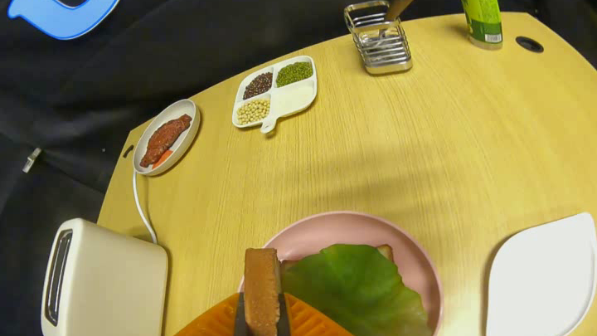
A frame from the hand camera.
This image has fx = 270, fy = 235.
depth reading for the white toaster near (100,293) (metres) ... 0.23
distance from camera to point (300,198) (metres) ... 0.33
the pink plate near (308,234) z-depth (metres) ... 0.27
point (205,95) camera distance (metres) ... 0.61
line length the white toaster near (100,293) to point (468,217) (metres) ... 0.42
